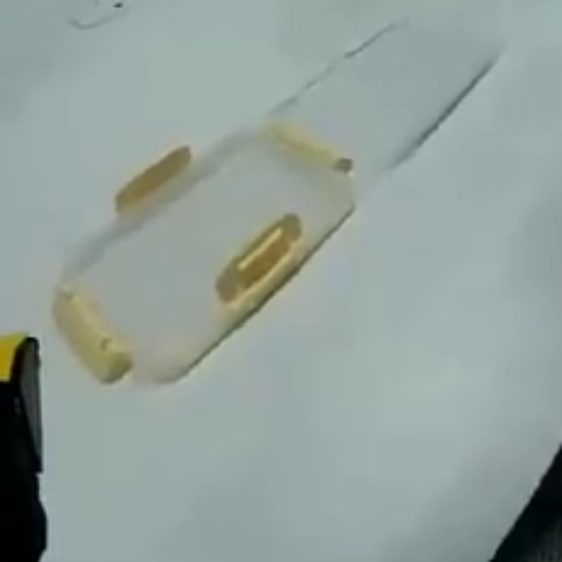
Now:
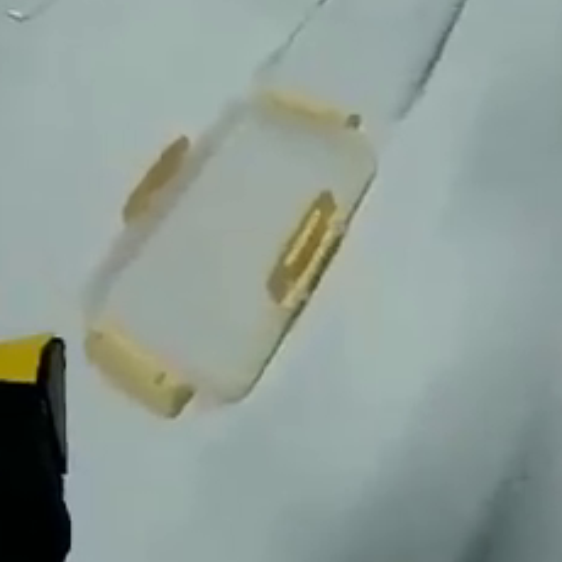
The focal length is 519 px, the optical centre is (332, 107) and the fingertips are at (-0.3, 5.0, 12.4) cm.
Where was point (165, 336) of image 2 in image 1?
[123, 317]
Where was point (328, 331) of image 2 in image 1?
[273, 338]
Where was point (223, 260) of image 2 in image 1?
[187, 259]
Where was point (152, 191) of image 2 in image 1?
[147, 191]
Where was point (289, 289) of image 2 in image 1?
[239, 293]
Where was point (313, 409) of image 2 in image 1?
[235, 404]
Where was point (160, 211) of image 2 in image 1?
[150, 209]
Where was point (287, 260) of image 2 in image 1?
[240, 265]
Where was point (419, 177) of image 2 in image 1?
[392, 222]
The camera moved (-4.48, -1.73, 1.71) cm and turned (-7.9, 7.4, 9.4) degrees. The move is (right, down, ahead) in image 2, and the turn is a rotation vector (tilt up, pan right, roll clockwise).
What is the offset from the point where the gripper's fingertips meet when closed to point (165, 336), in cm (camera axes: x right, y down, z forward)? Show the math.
Same point in image 1: (123, 317)
Lens distortion: noticeable, but triangulation still works here
Corrected for the turn = (123, 317) rotated by (7.9, -7.4, -9.4) degrees = (86, 284)
Parallax in x = 86 − 165 = -79 px
Pixels from centre = 86 − 332 = -246 px
Depth = (focal length × move right − pixels from centre × move ahead) ÷ parallax = (519 × (-4.48) − (-246) × 1.71) ÷ (-79) = (-2325.12 − (-420.66)) ÷ (-79) = -1904.46 ÷ (-79) = 24.1 cm
Right of the camera ≈ -8.7 cm
Down from the camera ≈ 12.0 cm
Offset = (right, down, depth) − fingertips = (-8.7, 12.0, 24.1) − (-0.3, 5.0, 12.4) = (-8.4, 7.0, 11.7) cm
Between the fingers? no
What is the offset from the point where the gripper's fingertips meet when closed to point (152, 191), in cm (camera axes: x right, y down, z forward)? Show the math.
Same point in image 1: (147, 191)
Lens distortion: small
Corrected for the turn = (147, 191) rotated by (7.9, -7.4, -9.4) degrees = (83, 157)
Parallax in x = 83 − 152 = -69 px
Pixels from centre = 83 − 332 = -249 px
Depth = (focal length × move right − pixels from centre × move ahead) ÷ parallax = (519 × (-4.48) − (-249) × 1.71) ÷ (-69) = (-2325.12 − (-425.79)) ÷ (-69) = -1899.33 ÷ (-69) = 27.5 cm
Right of the camera ≈ -10.0 cm
Down from the camera ≈ 4.7 cm
Offset = (right, down, depth) − fingertips = (-10.0, 4.7, 27.5) − (-0.3, 5.0, 12.4) = (-9.7, -0.3, 15.1) cm
Between the fingers? no
